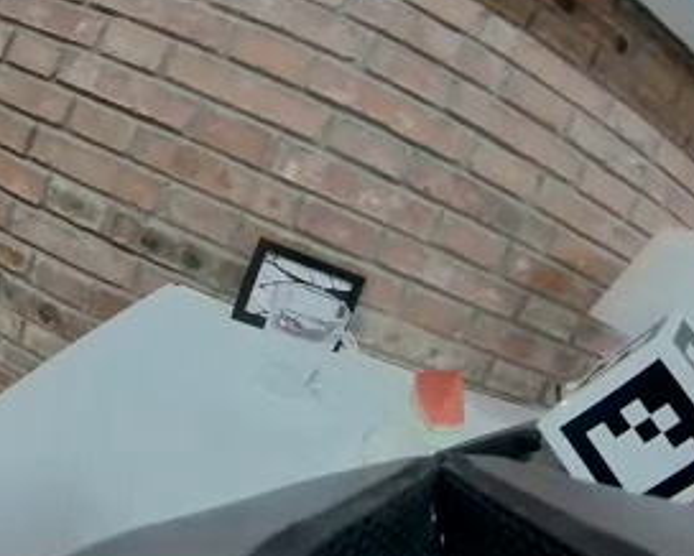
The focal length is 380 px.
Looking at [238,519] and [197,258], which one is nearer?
[238,519]

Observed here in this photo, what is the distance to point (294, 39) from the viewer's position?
1.561ft

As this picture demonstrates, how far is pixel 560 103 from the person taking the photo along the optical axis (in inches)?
19.11

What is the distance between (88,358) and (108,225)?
0.278 m

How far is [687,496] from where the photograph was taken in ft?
0.316

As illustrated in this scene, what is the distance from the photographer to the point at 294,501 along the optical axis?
0.085 metres

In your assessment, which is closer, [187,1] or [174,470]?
[174,470]

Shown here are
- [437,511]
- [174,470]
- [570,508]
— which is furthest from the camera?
[174,470]

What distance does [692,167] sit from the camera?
499mm

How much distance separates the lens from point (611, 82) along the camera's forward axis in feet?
1.555

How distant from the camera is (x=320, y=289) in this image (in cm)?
52.6

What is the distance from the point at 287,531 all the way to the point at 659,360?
13.5cm

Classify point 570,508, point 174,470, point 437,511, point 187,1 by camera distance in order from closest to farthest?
point 570,508, point 437,511, point 174,470, point 187,1

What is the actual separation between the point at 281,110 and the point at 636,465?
523 mm

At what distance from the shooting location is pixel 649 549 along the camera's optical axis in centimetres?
4.8

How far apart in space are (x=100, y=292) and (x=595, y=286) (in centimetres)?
77.0

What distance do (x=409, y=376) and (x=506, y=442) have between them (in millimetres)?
331

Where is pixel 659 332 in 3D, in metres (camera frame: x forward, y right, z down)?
(0.115, 0.117, 0.021)

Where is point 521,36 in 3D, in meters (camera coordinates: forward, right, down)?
(0.465, 0.236, -0.356)

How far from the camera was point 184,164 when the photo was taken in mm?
511

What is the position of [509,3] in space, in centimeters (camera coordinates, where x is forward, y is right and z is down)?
(45.5, 21.4, -40.4)

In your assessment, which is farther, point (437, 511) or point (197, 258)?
point (197, 258)

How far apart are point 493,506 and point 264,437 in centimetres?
27.6
